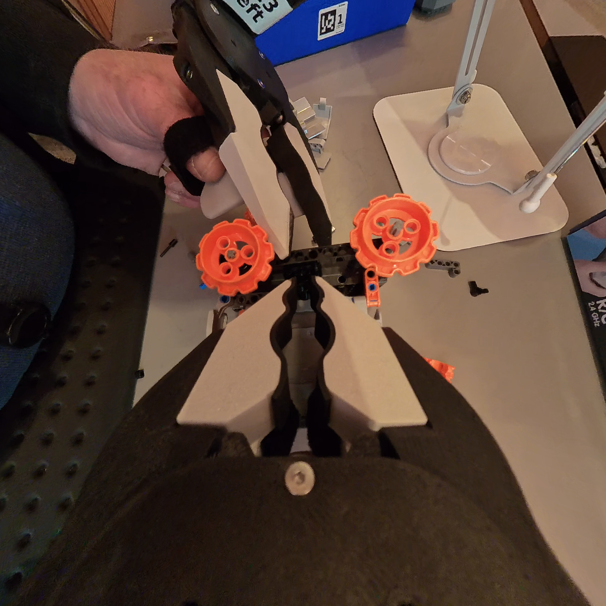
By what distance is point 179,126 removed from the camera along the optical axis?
144 millimetres

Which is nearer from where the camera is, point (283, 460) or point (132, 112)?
point (283, 460)

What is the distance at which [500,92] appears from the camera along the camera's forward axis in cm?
33.4

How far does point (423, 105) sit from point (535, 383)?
1.123 feet

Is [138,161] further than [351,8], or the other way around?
[351,8]

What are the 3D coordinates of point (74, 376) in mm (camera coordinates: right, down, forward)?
(-190, 61, 212)

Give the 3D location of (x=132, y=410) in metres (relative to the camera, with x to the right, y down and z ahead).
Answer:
(-0.044, 0.028, 0.065)

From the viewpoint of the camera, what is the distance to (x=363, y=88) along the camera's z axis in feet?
1.112

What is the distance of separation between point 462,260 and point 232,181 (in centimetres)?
23.9

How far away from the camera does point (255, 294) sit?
0.487 feet

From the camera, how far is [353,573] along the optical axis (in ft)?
0.127

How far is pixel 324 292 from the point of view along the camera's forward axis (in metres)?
0.116

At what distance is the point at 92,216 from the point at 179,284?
0.110 metres

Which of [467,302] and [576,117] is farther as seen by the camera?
[576,117]

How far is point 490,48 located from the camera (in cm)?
35.9

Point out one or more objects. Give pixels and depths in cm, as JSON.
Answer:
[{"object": "black studded mat", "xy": [65, 393], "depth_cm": 20.8}, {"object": "model", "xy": [328, 262], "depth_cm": 14.0}]

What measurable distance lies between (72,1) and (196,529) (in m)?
0.786

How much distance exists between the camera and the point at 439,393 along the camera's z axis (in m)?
0.071
